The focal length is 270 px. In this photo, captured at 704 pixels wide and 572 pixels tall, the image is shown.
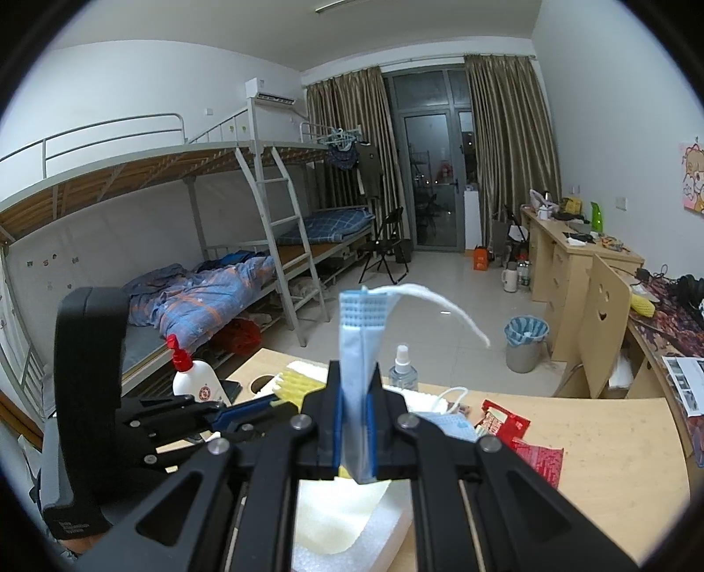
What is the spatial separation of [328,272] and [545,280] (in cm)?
224.8

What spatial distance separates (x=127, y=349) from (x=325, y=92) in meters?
3.940

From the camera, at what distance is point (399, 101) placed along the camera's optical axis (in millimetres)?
2914

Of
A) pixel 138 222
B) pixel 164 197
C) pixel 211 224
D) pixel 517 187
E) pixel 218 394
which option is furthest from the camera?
pixel 517 187

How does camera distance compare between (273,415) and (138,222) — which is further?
(138,222)

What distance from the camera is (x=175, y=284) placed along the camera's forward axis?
1.496 metres

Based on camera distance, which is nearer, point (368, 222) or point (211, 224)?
point (211, 224)

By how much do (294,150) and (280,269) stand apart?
1.263m

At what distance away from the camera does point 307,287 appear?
228.7 centimetres

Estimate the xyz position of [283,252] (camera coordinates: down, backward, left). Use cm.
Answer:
(-46.2, -257.3, 67.7)

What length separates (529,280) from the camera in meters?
2.150

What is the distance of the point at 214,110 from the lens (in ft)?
6.795

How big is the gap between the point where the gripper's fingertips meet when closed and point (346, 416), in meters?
0.034

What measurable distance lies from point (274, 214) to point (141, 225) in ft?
5.638

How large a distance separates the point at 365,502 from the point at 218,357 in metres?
1.740

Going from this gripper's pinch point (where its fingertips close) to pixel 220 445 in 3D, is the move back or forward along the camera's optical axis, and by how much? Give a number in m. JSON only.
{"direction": "back", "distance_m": 0.068}

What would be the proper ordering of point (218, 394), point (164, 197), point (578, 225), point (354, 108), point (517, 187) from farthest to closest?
point (354, 108)
point (517, 187)
point (164, 197)
point (578, 225)
point (218, 394)

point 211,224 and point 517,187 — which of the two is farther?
point 517,187

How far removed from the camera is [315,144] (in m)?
2.282

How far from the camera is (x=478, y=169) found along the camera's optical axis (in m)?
2.809

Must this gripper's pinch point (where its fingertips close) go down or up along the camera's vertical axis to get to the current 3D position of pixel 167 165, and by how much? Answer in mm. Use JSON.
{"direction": "up", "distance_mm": 924}

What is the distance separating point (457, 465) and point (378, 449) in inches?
0.92

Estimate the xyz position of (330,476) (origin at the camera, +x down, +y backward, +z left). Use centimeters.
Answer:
(5.1, -6.5, 0.6)

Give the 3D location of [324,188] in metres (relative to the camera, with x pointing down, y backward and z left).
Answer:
(-1.665, -3.777, 0.424)

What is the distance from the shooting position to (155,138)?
1.635m

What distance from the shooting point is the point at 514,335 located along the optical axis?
4.240 feet

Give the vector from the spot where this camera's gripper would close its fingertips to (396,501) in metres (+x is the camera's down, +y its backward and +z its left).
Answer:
(0.094, -0.009, -0.028)
